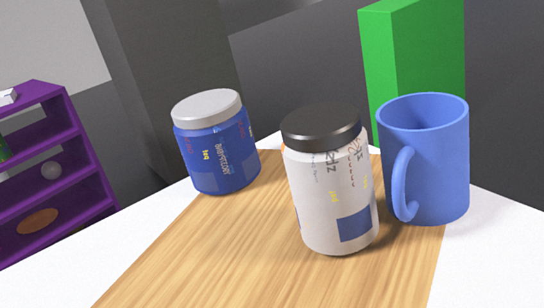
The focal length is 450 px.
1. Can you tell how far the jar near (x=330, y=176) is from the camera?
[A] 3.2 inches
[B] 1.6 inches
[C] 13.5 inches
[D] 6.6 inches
C
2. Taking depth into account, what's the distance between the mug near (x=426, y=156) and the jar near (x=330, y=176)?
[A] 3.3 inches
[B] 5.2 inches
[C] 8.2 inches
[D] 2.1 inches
A
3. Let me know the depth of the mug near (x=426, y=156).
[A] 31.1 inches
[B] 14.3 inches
B
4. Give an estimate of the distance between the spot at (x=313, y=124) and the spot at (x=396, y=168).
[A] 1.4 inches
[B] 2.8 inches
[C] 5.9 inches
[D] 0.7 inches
B
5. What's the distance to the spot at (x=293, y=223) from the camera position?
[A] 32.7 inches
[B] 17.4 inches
B
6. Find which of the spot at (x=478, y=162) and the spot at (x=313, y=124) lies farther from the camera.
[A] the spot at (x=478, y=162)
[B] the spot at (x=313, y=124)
A
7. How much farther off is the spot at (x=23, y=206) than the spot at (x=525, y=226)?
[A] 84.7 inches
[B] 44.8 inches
B
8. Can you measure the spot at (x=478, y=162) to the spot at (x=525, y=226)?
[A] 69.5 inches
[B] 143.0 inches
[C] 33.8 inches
A
